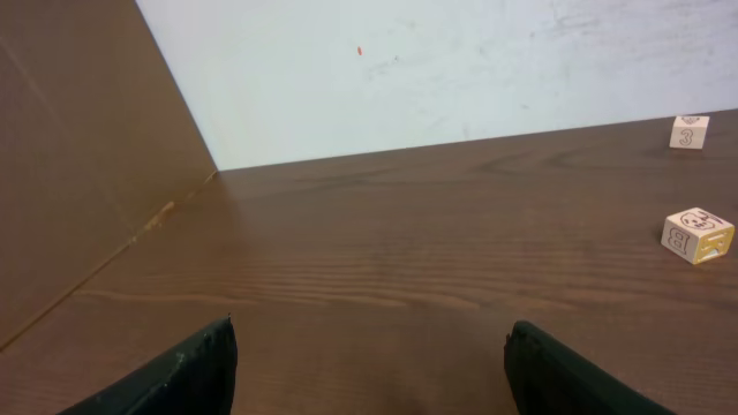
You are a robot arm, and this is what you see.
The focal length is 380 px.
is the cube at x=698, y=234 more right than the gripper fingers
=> yes
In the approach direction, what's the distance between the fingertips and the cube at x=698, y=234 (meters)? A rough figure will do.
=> approximately 0.17 m
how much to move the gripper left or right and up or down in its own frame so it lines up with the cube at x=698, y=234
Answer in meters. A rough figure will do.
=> right by 0.25 m; down by 0.07 m
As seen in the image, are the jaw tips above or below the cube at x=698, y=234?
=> below
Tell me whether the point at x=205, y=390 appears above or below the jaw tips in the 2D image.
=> below
